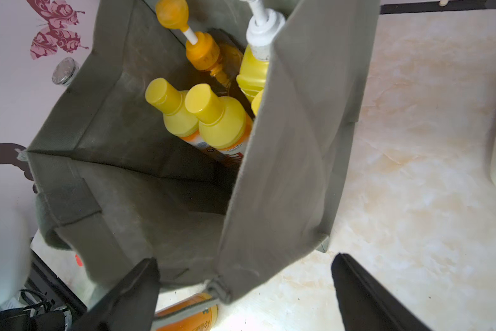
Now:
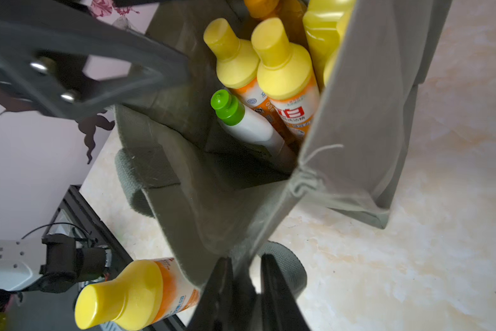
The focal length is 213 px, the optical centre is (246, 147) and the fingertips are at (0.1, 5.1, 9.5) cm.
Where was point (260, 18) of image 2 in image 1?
[202, 71]
